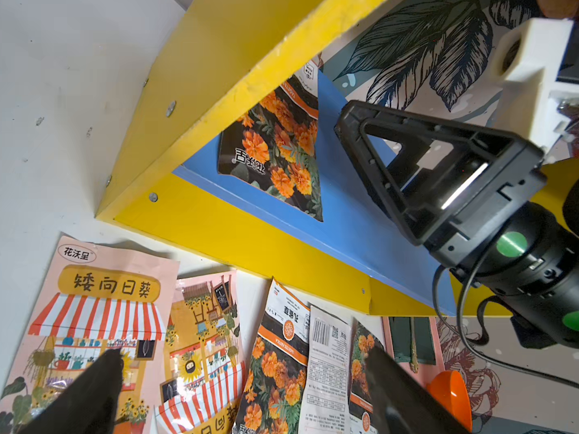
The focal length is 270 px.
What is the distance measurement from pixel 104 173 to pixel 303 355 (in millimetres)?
335

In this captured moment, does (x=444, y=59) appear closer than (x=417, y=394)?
No

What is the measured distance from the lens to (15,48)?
20.2cm

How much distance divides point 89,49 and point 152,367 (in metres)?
0.31

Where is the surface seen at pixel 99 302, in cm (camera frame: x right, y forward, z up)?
(-16.1, 21.2, -6.8)

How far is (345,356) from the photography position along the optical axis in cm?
47.0

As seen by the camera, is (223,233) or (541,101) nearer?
(541,101)

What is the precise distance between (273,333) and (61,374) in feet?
0.75

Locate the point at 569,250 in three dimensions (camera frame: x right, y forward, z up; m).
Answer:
(0.163, 0.195, -0.018)

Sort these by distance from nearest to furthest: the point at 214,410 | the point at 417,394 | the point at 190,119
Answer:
the point at 417,394 < the point at 190,119 < the point at 214,410

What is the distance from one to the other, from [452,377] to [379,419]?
0.70 meters

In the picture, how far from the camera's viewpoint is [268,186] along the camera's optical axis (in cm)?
19.4

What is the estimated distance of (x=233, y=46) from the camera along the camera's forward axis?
11.8 centimetres

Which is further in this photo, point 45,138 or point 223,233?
point 223,233

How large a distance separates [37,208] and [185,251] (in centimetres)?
14.0

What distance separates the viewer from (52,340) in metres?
0.19

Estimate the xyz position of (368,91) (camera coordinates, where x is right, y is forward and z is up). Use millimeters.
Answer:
(150, 560, 231)

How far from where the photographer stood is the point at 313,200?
0.24 meters

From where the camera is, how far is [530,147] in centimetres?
14.0

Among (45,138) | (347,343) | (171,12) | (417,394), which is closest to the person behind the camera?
(417,394)

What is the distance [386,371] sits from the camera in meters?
0.09

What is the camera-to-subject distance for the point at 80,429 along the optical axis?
0.218ft

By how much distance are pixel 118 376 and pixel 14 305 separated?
0.17m
